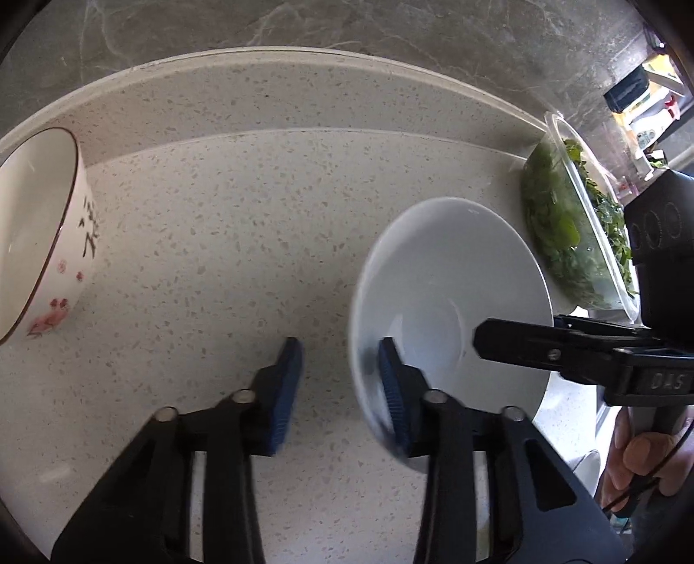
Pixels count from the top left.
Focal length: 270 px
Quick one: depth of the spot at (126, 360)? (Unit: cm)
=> about 10.6cm
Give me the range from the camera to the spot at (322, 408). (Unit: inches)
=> about 5.5in
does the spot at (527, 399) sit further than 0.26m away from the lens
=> nope
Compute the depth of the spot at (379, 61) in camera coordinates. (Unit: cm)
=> about 13.8cm
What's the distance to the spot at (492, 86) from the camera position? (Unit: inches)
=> about 7.8in
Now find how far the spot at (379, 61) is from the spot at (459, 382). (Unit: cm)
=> about 21.3cm
